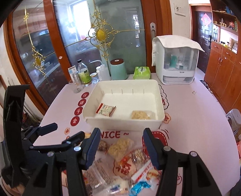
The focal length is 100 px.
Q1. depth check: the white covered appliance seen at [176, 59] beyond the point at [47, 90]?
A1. no

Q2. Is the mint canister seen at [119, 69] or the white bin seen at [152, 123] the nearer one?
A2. the white bin

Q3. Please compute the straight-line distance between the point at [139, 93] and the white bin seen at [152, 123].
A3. 0.240 metres

